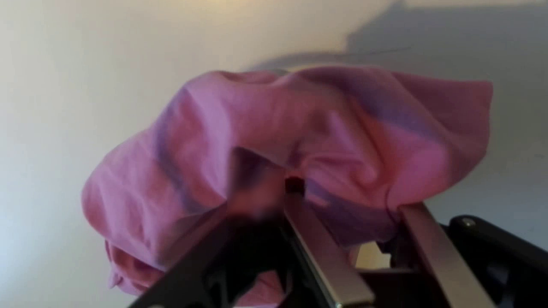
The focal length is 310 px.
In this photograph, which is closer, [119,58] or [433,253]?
[433,253]

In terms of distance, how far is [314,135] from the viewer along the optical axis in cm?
10.0

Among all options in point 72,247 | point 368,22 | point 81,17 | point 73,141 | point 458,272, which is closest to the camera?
point 458,272

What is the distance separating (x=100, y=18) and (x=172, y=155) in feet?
0.40

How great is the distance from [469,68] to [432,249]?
110 millimetres

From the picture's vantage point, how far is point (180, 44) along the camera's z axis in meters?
0.18

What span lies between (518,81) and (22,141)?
32.2cm

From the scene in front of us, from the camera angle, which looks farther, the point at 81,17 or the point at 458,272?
the point at 81,17

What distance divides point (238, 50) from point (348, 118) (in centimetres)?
10.2

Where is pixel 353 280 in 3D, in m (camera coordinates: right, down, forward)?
(0.019, 0.031, 0.077)

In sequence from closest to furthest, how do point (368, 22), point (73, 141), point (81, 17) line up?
1. point (368, 22)
2. point (81, 17)
3. point (73, 141)

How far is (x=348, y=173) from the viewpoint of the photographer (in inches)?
4.02

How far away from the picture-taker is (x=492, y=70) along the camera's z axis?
159 millimetres

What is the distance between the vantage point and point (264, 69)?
179 millimetres

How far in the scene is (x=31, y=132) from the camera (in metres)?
0.23

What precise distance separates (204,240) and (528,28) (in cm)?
17.3

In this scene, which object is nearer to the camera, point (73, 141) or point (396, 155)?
point (396, 155)

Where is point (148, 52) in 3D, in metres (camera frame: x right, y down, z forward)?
(-0.075, -0.061, 0.186)

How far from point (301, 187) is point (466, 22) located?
0.390 ft

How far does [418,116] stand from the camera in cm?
9.7

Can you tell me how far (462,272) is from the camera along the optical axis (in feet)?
0.28

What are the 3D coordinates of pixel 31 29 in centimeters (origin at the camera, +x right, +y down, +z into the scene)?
(-14.9, -7.7, 19.2)

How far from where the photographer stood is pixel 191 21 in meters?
0.17
